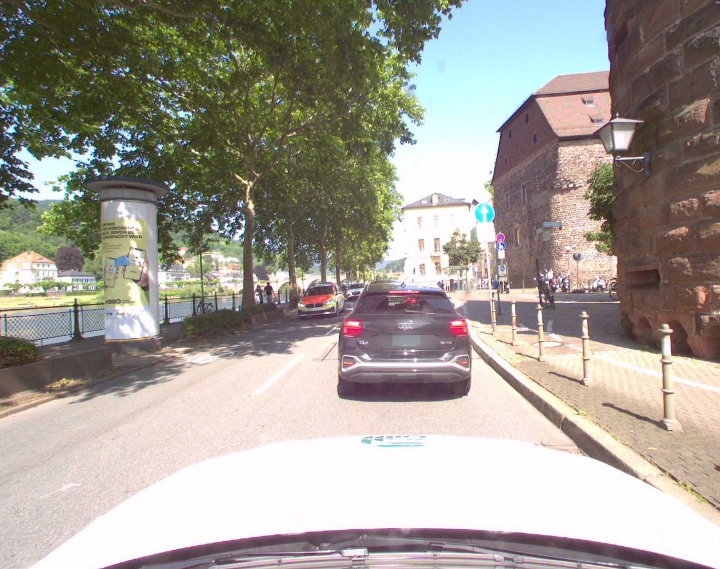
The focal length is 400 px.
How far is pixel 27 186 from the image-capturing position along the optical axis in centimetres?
1296

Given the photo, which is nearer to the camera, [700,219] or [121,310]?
[700,219]

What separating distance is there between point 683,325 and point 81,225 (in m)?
23.0

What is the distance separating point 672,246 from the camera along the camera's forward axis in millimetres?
5816

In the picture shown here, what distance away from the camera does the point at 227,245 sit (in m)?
30.9

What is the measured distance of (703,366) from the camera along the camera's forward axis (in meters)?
5.09

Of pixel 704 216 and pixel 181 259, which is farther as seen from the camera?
pixel 181 259

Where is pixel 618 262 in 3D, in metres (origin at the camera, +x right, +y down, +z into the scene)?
(5.07, -0.42, 7.57)

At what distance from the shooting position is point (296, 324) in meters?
16.8

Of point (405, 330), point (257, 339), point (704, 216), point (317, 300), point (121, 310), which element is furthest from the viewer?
point (317, 300)

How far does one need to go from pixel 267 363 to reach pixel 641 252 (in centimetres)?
715

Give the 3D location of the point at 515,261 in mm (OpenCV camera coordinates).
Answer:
(19023, -2755, 47994)

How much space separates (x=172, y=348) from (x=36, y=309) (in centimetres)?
415

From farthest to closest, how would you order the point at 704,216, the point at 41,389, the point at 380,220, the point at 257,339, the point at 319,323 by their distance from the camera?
the point at 380,220 → the point at 319,323 → the point at 257,339 → the point at 41,389 → the point at 704,216

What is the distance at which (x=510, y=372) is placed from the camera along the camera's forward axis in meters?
5.89

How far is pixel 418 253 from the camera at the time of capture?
225 ft

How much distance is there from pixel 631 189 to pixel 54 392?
10237 millimetres

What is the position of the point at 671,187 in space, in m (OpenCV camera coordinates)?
(4.72, -1.45, 5.77)

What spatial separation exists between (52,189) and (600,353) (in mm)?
22926

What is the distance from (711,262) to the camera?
5207 mm

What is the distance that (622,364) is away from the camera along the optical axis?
5.51m

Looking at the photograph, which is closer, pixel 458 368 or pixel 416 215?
pixel 458 368

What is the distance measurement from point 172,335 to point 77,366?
252 inches
